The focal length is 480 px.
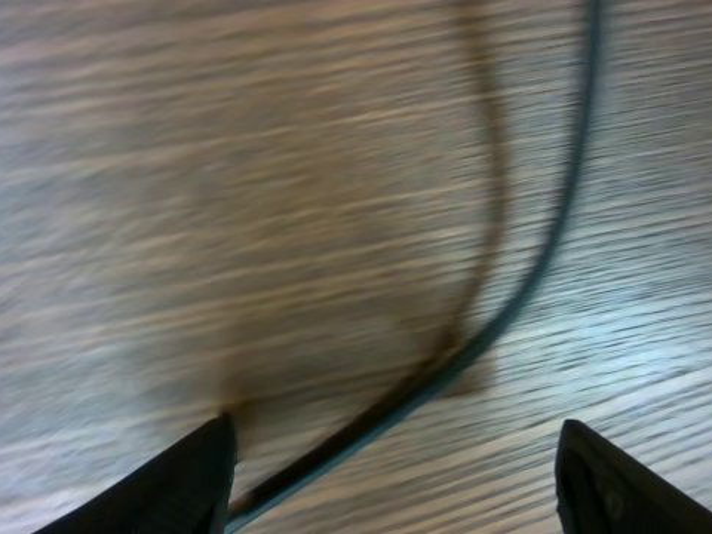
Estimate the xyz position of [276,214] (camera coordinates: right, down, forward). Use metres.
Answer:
(-0.014, -0.009, 0.087)

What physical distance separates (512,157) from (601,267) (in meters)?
0.033

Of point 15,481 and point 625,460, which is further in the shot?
point 15,481

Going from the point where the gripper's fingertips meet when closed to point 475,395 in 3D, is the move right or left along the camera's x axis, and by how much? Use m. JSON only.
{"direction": "right", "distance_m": 0.019}

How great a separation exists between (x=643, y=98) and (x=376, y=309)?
67 mm

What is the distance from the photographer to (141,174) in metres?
0.082

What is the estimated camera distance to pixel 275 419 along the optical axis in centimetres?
9.9

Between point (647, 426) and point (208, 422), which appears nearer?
point (208, 422)

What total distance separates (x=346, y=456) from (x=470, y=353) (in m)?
0.035

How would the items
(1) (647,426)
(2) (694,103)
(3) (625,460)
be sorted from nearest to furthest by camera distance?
(3) (625,460), (2) (694,103), (1) (647,426)

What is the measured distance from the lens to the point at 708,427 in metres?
0.119

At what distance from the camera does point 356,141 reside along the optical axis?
85 millimetres

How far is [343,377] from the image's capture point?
3.87 inches

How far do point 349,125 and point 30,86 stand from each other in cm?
4.9

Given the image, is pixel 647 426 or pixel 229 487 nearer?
pixel 229 487

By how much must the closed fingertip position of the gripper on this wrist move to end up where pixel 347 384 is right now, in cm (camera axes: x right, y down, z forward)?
(-0.9, -1.0, 0.5)

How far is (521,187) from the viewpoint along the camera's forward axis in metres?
0.092

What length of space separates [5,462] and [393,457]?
7.4cm

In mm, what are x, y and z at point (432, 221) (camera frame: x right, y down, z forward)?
(15, -9, 91)

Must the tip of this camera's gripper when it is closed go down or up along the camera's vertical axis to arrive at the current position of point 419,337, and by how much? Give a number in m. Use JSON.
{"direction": "up", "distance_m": 0.020}

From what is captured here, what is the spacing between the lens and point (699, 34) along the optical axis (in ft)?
0.289

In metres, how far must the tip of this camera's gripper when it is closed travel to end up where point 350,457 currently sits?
0.015

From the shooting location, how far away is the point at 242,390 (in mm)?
96

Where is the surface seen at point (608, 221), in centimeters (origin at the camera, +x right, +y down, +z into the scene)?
(5.3, -1.0, 9.7)

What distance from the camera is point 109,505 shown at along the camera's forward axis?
6.3 cm

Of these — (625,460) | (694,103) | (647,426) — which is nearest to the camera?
(625,460)

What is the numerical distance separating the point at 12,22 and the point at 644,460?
158 millimetres
